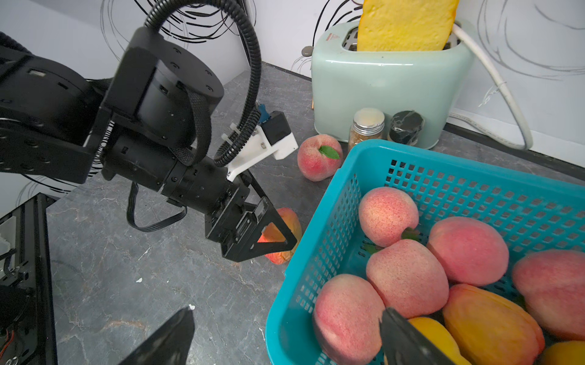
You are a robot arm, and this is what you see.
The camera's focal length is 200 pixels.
To set a cup down as far from the toaster as possible, which side of the image should it go on, right or left?
Answer:
Left
Using top-left origin pixel coordinates, which of the pink peach or the toaster has the maximum vertical coordinate?
Answer:
The pink peach
If the toaster were pushed farther away from the gripper in the camera view, which side of the gripper would it end up on, right or left?
Answer:
Right
